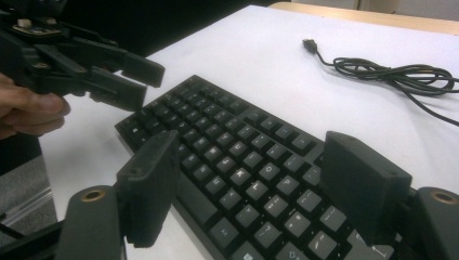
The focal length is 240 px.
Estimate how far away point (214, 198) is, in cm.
18.6
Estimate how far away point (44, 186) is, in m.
1.140
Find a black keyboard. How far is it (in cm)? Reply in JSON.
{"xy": [252, 204], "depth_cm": 17.6}
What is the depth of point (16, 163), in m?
1.096
